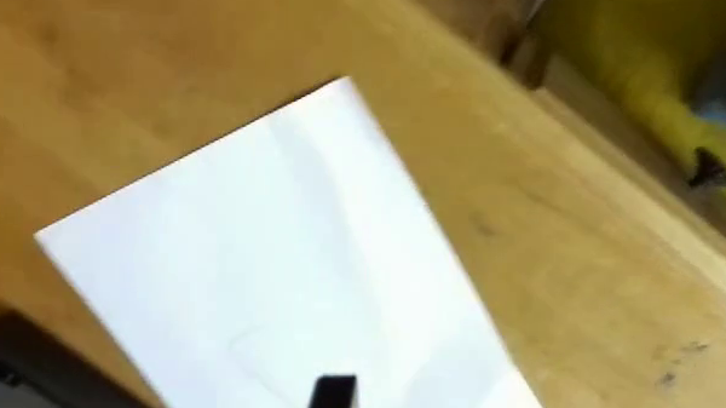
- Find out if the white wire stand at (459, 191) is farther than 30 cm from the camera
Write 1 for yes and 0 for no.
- not in the image
- Give the pixel coordinates of the paper.
- (315, 303)
- camera to the spot at pixel (316, 23) distance pls
- approx. 42.8 cm
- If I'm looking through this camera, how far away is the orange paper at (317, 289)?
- no orange paper in view
- Which one is deeper in the image, the spot at pixel (209, 32) or the spot at pixel (628, 103)?
- the spot at pixel (628, 103)
